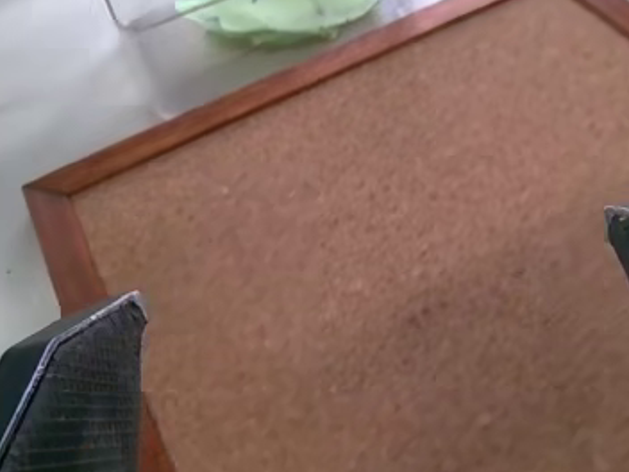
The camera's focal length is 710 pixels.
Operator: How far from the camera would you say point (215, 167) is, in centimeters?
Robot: About 30.8 centimeters
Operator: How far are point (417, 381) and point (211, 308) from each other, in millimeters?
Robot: About 80 millimeters
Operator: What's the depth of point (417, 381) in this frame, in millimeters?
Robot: About 235 millimeters
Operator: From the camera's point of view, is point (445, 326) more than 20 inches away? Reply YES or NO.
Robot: NO
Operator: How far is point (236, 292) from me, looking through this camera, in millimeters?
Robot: About 266 millimeters
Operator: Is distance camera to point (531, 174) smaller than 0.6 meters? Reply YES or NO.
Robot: YES
